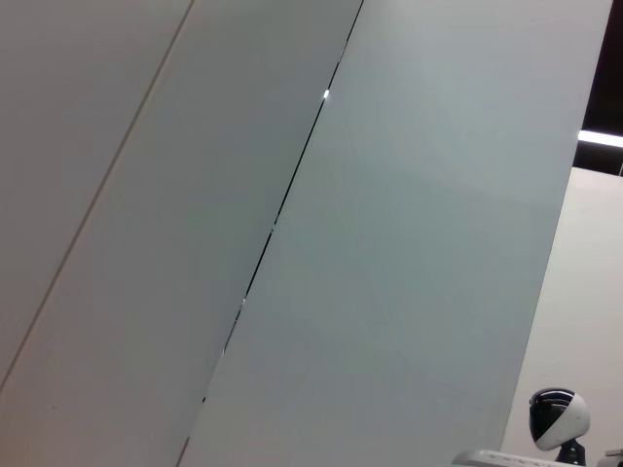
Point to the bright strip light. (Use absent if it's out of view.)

(602, 138)

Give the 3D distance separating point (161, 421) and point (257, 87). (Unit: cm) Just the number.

44.0

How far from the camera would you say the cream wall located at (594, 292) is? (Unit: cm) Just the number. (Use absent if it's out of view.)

291.7

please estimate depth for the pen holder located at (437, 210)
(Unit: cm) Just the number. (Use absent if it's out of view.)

absent

